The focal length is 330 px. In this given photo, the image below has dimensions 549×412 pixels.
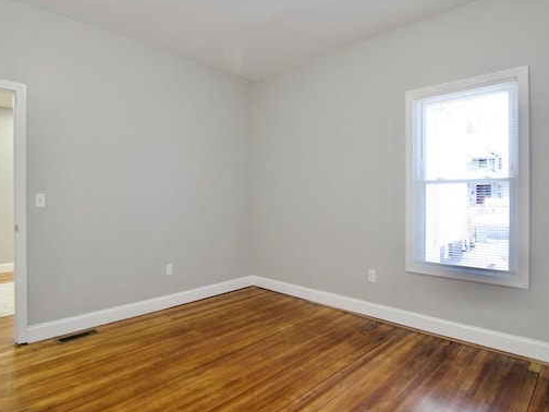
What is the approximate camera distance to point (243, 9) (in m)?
2.93

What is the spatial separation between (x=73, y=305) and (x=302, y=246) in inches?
103

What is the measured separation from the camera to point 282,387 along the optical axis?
2.25 meters

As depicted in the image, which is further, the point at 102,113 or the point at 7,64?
the point at 102,113

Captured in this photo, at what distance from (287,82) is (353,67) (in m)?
0.96

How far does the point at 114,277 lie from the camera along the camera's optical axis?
3.34 metres

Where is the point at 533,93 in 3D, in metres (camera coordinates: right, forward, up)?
(1.99, 2.73, 0.87)

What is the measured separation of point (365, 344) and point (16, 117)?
11.8 ft

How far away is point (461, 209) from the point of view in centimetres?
309

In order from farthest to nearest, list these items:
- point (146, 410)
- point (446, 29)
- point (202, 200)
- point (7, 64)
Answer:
point (202, 200), point (446, 29), point (7, 64), point (146, 410)

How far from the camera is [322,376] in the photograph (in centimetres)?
241

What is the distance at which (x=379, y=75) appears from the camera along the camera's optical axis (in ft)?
11.6

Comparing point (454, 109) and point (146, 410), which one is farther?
point (454, 109)

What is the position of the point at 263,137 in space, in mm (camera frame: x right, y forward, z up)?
(-176, 4670, 959)

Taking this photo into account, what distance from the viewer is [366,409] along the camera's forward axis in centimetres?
207

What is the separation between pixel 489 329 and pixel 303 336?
155 centimetres

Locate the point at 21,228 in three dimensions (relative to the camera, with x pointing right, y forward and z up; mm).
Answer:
(-2203, 2718, -195)

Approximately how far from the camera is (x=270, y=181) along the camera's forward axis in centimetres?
459

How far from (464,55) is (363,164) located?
129 centimetres

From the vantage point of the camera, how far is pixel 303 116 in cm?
420

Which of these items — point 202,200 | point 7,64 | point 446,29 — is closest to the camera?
point 7,64

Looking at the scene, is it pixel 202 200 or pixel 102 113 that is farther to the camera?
pixel 202 200

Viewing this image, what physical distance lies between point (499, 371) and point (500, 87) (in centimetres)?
220
